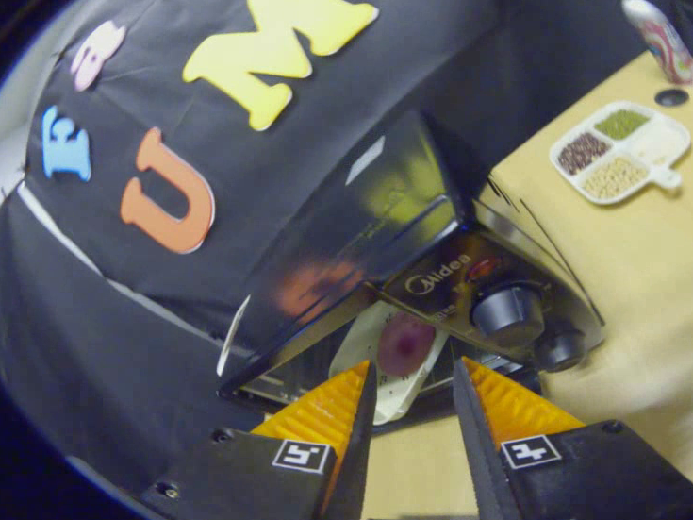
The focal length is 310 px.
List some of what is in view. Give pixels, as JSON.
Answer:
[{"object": "bottle", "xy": [658, 38]}, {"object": "oven", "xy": [404, 249]}, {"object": "plate", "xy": [362, 341]}]

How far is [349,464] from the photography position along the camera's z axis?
0.234 feet

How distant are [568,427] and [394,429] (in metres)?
0.257

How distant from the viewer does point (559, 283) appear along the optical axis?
115 millimetres

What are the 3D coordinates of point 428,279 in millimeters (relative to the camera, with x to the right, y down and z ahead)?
(33, 9, 119)

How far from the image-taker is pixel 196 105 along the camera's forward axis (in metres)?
0.486

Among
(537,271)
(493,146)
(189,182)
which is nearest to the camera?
(537,271)

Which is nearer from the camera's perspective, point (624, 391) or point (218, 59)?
point (624, 391)

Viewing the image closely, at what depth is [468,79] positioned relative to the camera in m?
0.391

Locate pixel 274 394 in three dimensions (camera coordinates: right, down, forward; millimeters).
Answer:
(-87, 168, 299)

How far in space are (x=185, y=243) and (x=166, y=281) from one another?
0.210 m

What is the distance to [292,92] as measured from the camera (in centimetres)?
47.2

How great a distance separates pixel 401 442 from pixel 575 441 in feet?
0.936

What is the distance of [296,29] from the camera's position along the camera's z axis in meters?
0.393

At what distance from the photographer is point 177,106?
48.7cm

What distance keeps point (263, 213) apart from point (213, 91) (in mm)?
325

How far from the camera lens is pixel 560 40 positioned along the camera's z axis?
0.904 feet

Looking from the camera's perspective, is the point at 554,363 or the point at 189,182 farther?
the point at 189,182
